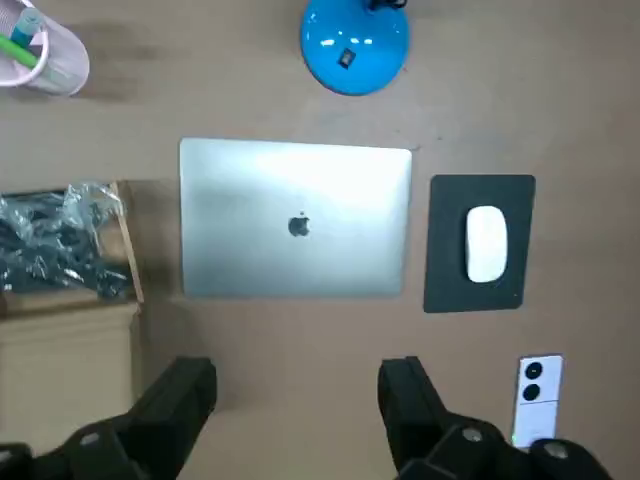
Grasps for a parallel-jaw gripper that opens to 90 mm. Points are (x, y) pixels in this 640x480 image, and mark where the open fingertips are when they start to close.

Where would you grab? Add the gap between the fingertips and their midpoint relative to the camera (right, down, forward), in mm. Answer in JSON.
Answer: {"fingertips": [[453, 246], [508, 241]], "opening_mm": 87, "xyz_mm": [233, 0, 567]}

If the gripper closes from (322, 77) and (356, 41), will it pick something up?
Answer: Yes

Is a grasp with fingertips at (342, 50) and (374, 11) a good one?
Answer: No

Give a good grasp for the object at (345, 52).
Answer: [[330, 55], [354, 72]]

